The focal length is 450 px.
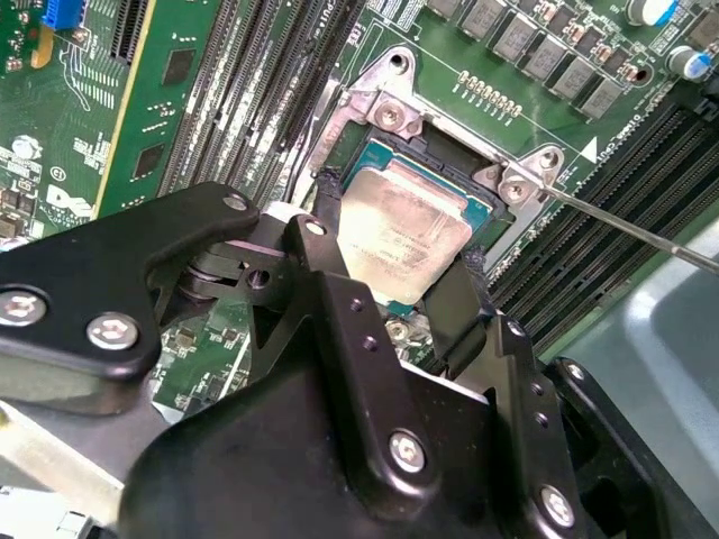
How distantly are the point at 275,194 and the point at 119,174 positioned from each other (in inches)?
1.87

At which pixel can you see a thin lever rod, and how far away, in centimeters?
(629, 230), 10.7 centimeters

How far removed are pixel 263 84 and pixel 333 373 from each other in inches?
3.69

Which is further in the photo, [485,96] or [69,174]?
[69,174]

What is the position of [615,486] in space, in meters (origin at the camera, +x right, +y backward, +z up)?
(0.052, -0.089, -0.045)

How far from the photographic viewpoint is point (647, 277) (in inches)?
6.43

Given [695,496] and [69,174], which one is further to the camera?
[69,174]

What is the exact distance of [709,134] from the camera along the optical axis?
0.427 ft

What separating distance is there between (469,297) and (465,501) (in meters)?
0.074

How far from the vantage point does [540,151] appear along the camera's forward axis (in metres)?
0.138

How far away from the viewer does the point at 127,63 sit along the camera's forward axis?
121 mm

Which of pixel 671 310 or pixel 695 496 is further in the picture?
pixel 671 310

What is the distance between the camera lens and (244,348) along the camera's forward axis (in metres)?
0.195

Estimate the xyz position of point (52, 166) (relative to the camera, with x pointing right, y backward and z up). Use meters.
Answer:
(-0.104, -0.150, 0.034)

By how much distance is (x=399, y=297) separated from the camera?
0.161 m

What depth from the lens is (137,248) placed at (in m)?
0.076

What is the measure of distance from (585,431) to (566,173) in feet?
0.267

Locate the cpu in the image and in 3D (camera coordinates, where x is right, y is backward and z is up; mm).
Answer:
(399, 230), at (13, -144, 12)

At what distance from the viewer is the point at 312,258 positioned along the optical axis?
9.8 centimetres
